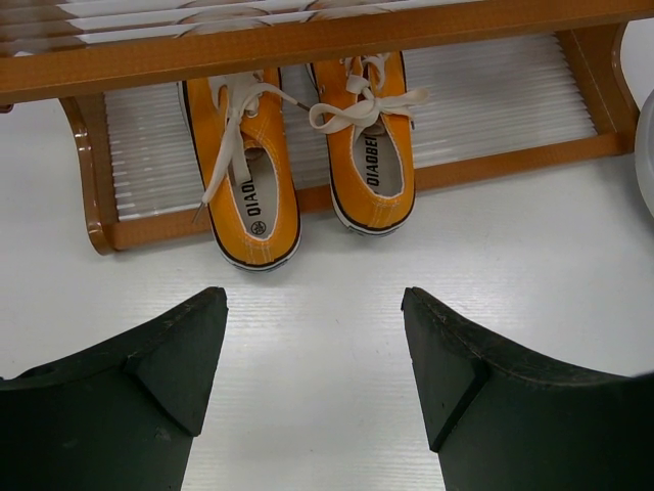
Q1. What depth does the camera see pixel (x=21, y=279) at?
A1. around 316 millimetres

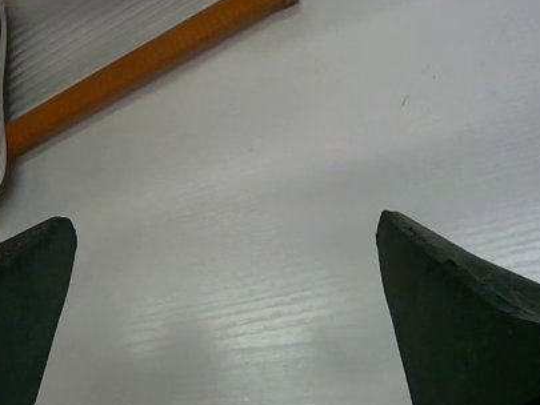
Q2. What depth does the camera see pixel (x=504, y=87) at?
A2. around 293 millimetres

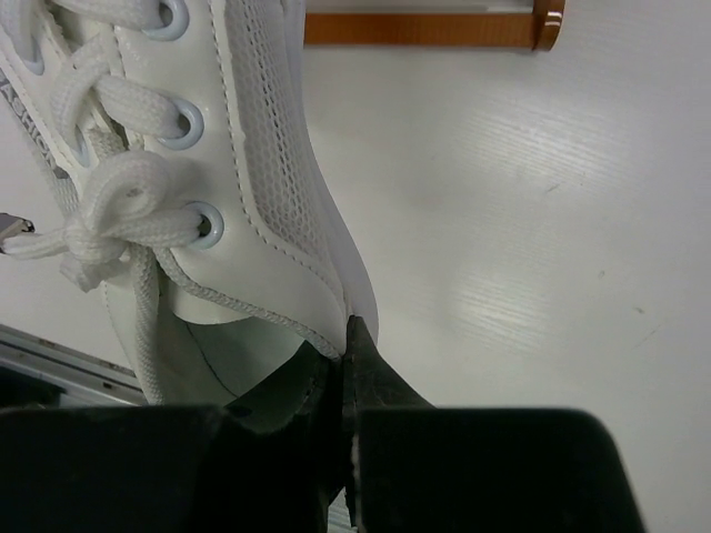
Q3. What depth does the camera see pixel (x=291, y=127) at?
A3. around 104 millimetres

